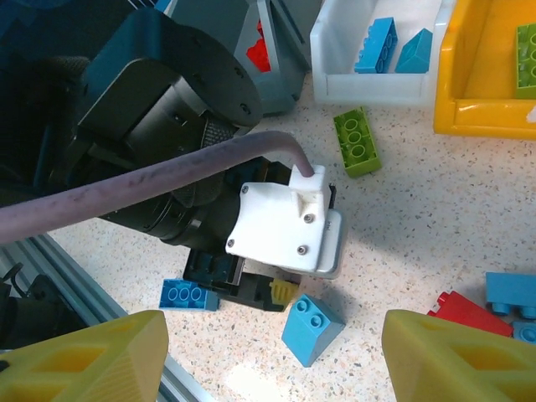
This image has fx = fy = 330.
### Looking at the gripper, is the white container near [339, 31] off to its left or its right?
right

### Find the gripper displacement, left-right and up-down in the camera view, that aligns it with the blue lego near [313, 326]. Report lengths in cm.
3.1 to the right, 11.8 down

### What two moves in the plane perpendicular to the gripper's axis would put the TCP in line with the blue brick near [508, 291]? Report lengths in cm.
14.8 to the right, 6.6 down

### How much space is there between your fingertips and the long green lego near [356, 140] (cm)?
26.0

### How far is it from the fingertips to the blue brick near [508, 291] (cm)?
18.6

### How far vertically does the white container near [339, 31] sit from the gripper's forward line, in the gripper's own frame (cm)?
8.4 up

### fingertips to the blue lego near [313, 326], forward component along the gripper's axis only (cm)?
11.1

